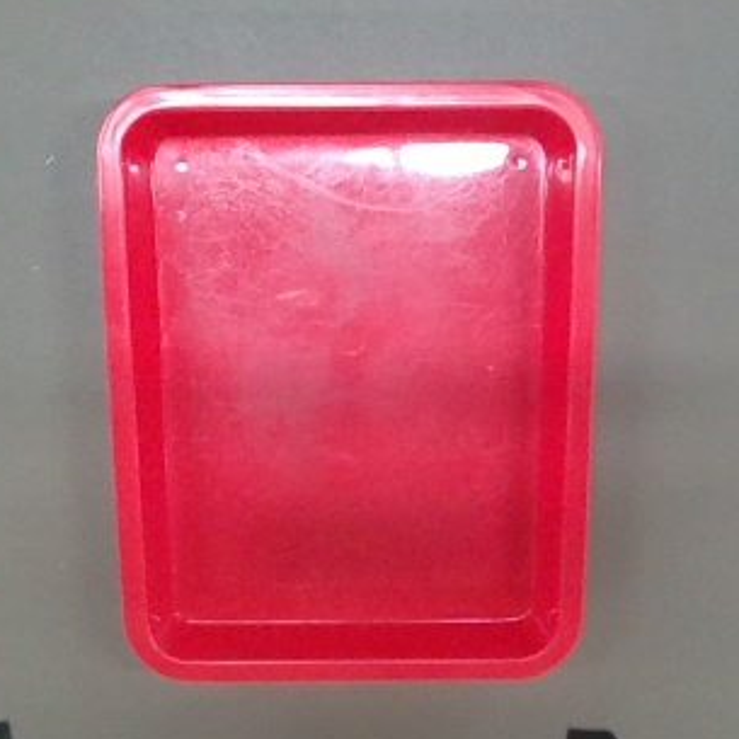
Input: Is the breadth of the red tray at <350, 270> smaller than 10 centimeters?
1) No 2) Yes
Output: 1
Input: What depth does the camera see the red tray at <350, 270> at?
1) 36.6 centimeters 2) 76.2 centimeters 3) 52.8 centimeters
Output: 3
